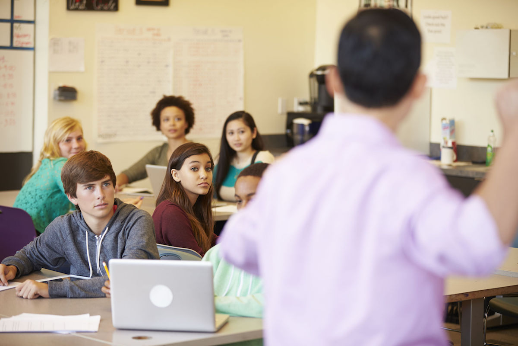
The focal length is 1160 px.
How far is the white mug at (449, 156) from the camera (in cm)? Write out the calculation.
Endpoints: (448, 146), (448, 165)
True span ≈ 12.5 cm
Apparent span = 165 - 146 = 19 px
Depth = focal length × true span / apparent span = 1160 × 12.5 / 19 = 763.2 cm
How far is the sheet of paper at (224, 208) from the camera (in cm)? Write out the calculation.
Endpoints: (212, 209), (236, 209)
True span ≈ 13.4 cm
Apparent span = 236 - 212 = 24 px
Depth = focal length × true span / apparent span = 1160 × 13.4 / 24 = 647.7 cm
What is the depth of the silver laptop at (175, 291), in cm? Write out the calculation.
Endpoints: (111, 312), (228, 316)
True span ≈ 28.1 cm
Apparent span = √((228 - 111)² + (316 - 312)²) = 117 px
Depth = focal length × true span / apparent span = 1160 × 28.1 / 117 = 278.6 cm
